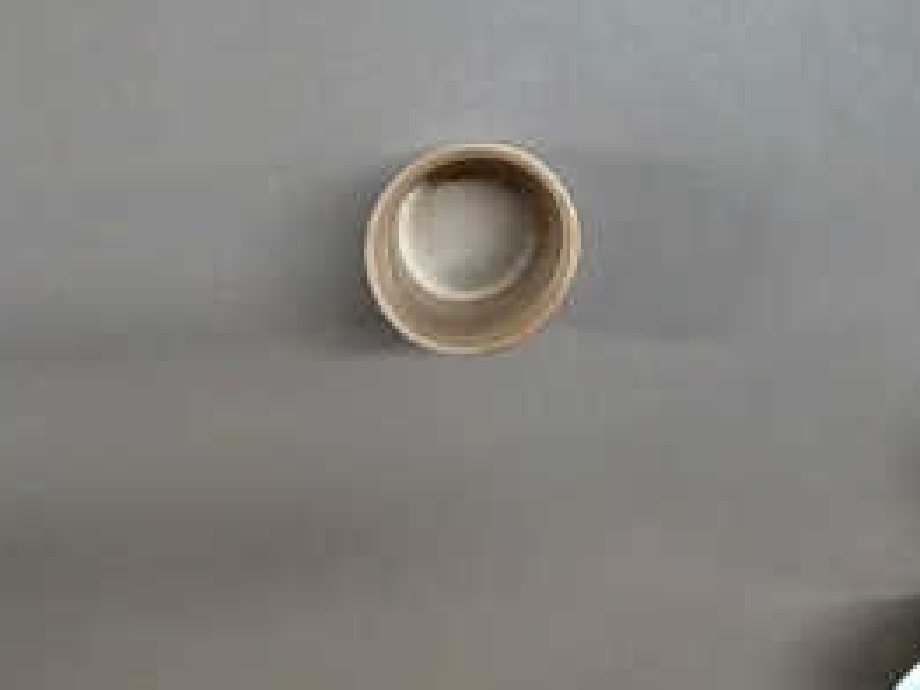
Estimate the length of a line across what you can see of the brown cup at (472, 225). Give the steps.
Real span ≈ 9.1 cm
Edge pixels: (472, 145), (472, 352)
Apparent span = 352 - 145 = 207 px
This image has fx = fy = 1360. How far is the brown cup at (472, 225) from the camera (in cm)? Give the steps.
Distance from the camera = focal length × real span / apparent span = 1360 × 9.1 / 207 = 59.8 cm
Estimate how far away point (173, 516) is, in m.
0.656
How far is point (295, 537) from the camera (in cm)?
65.8
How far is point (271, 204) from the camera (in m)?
0.629
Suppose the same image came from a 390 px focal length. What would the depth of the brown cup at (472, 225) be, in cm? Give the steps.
Distance from the camera = focal length × real span / apparent span = 390 × 9.1 / 207 = 17.1 cm
